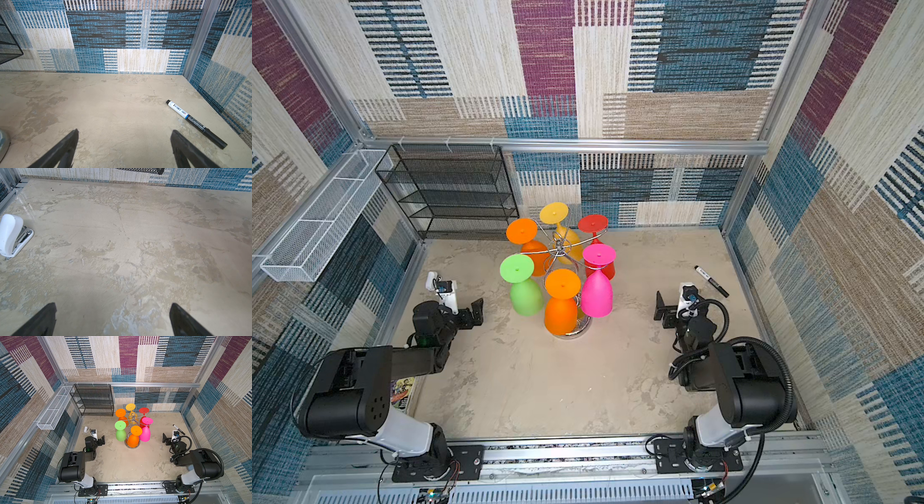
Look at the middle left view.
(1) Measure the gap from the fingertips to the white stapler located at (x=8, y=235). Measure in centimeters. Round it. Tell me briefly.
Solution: The white stapler located at (x=8, y=235) lies roughly 18 centimeters from the fingertips.
